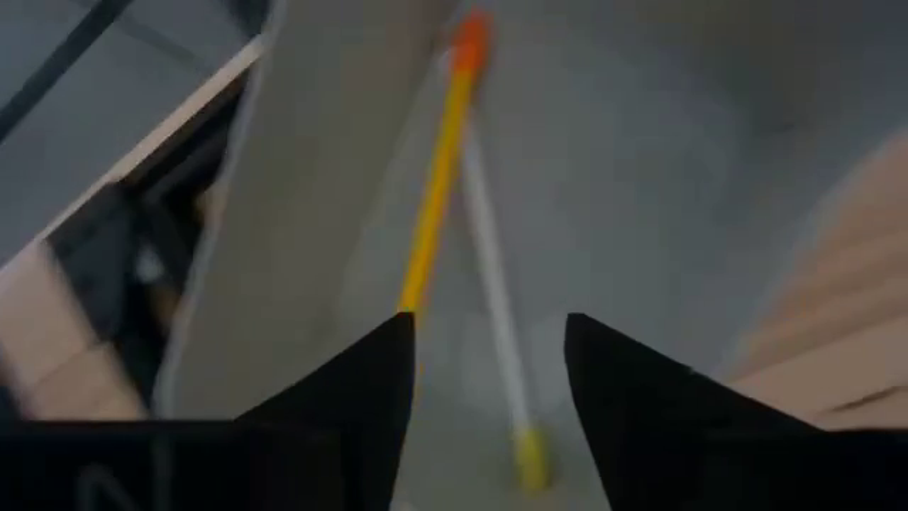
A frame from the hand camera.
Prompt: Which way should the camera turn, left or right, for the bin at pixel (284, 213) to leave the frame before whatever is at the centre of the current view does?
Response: Right.

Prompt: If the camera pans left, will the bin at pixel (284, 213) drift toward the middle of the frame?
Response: Yes.

